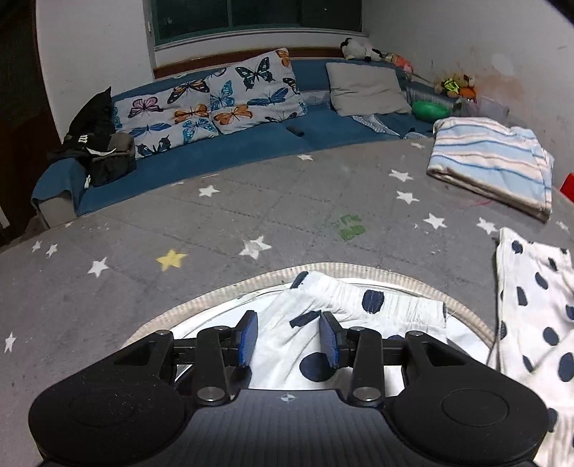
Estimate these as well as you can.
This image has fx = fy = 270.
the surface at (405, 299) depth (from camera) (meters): 0.18
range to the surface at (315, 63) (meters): 1.45
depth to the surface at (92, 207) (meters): 0.87
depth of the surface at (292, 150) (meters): 1.12
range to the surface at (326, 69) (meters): 1.49
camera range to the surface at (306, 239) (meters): 0.22
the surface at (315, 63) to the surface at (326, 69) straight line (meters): 0.09
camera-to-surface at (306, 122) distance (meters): 1.42
